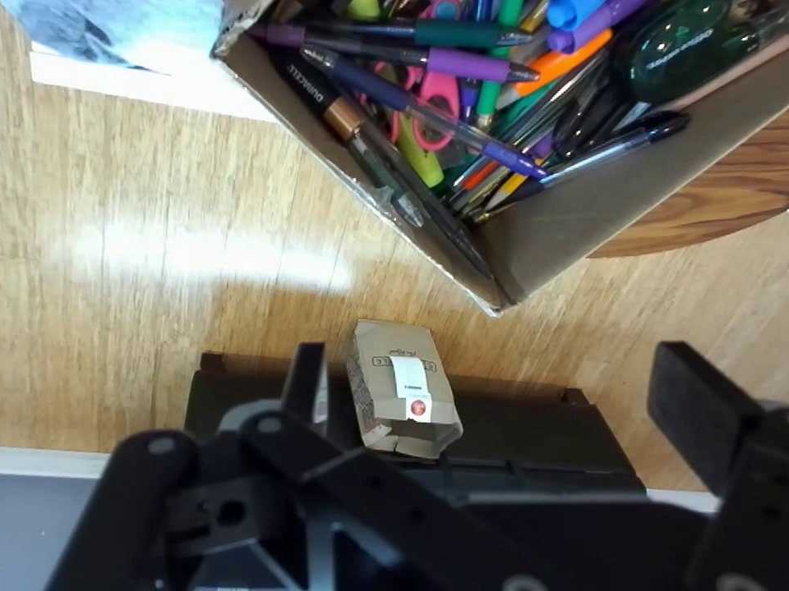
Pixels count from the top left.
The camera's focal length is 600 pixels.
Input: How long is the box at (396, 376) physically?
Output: 1.2 ft
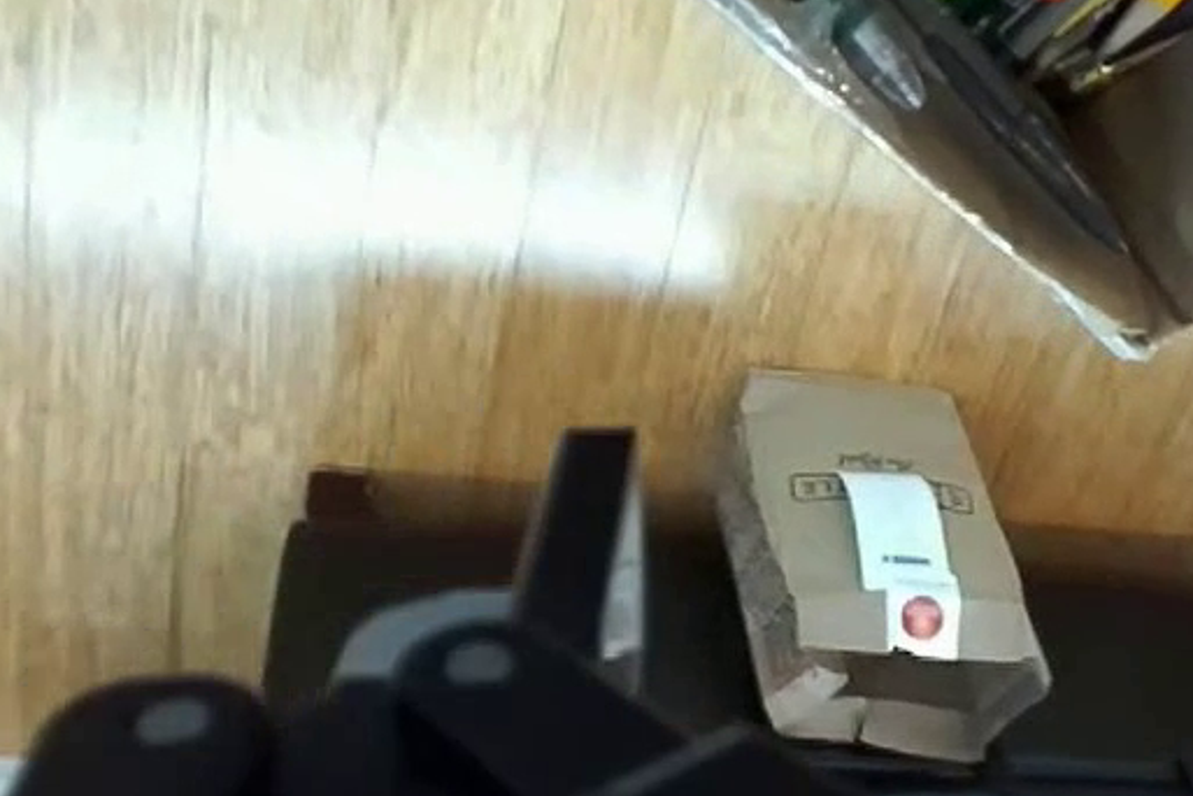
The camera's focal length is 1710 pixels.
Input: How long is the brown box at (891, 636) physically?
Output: 1.2 ft
